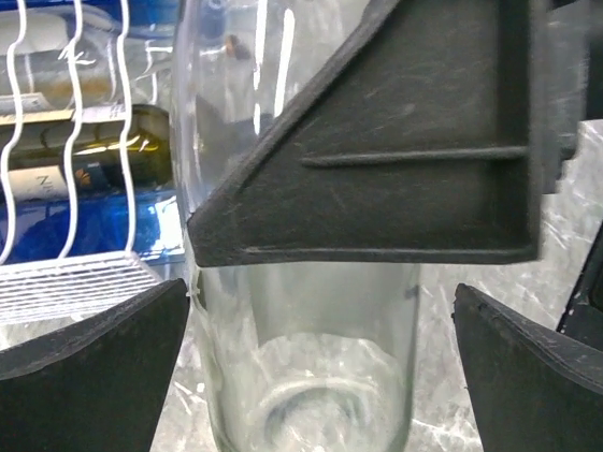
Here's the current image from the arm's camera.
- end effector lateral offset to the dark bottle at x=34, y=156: Left: 238 mm
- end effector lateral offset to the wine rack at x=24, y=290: Left: 208 mm
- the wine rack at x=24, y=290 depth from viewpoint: 312 mm
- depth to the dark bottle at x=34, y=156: 367 mm
